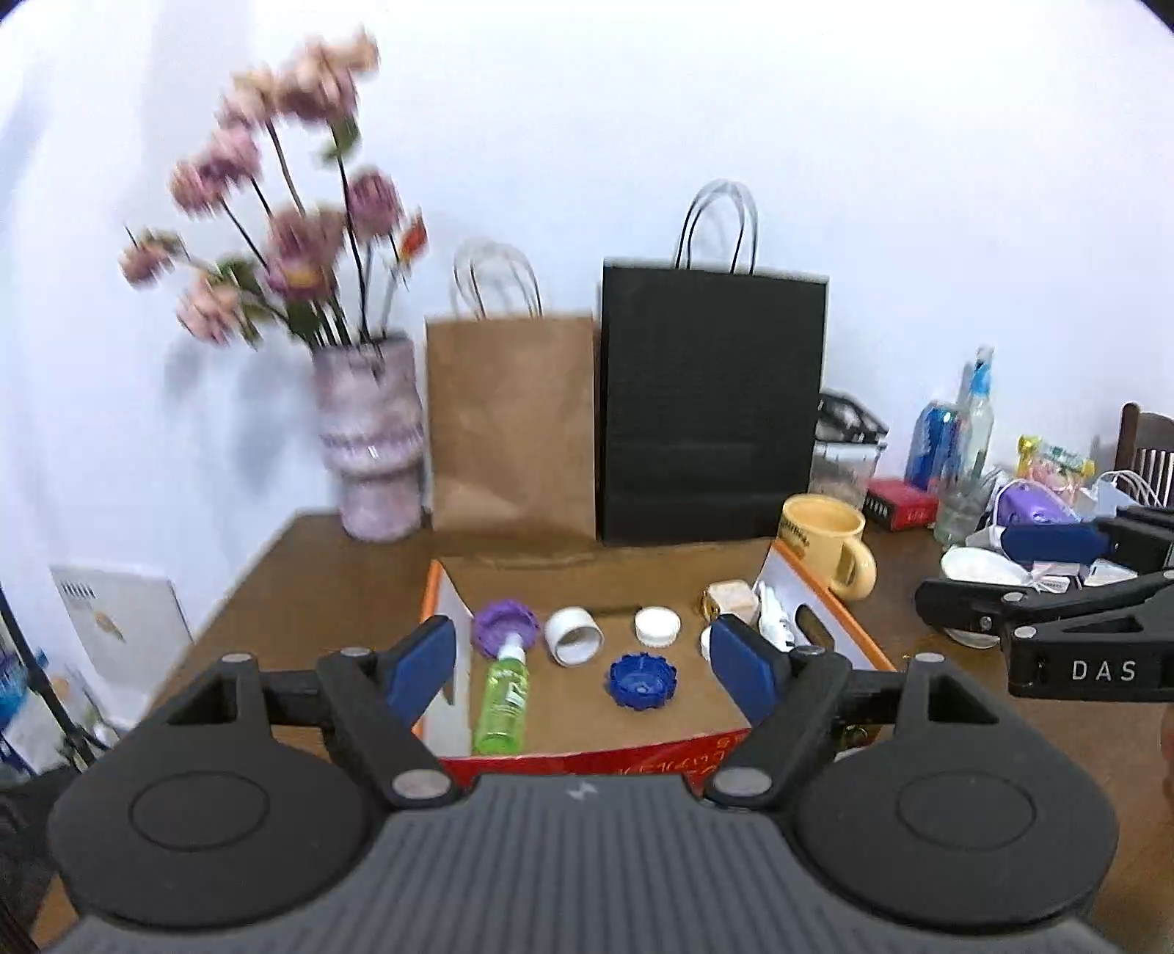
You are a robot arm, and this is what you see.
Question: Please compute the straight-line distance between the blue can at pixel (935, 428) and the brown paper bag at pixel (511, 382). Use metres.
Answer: ~0.616 metres

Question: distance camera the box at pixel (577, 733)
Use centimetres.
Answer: ~38.1 centimetres

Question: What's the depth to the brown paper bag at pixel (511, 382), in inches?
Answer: ~24.9 inches

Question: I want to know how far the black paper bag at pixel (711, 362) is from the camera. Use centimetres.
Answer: ~58.5 centimetres

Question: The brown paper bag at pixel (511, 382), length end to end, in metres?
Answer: ~0.354 metres

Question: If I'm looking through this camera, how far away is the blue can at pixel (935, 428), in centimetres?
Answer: ~69.7 centimetres

